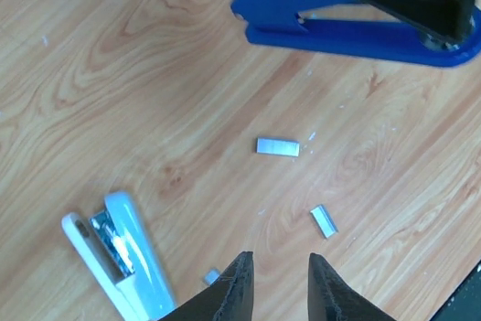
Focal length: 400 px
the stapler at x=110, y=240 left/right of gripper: left
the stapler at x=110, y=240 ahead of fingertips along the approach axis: 0.089 metres
